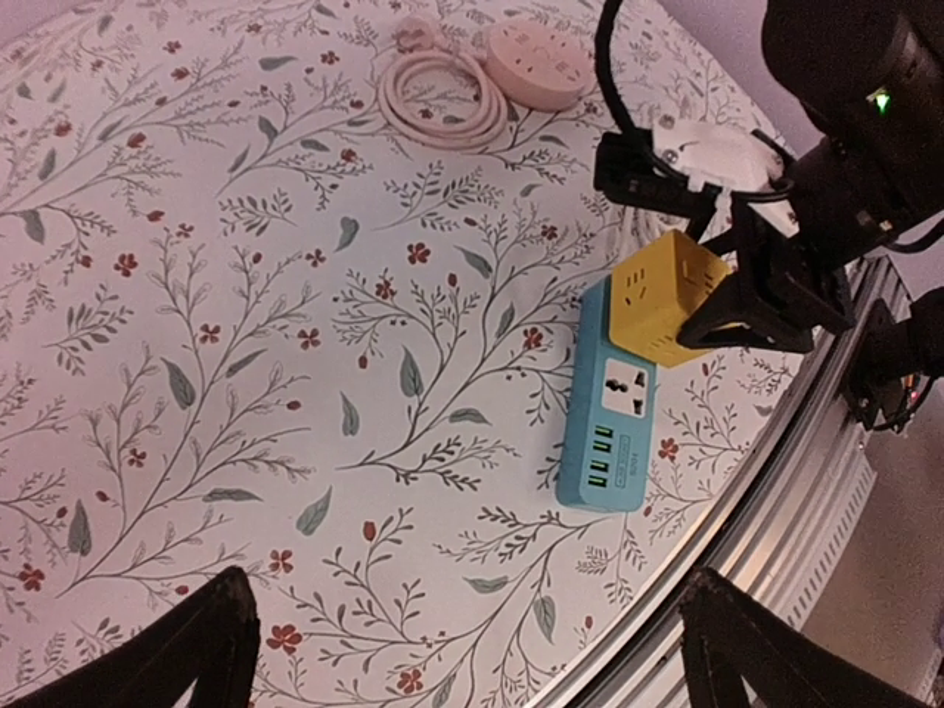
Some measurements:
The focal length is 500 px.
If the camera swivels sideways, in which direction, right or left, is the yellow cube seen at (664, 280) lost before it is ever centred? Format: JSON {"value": "left"}
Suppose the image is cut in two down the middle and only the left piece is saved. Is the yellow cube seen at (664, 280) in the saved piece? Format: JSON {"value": "no"}
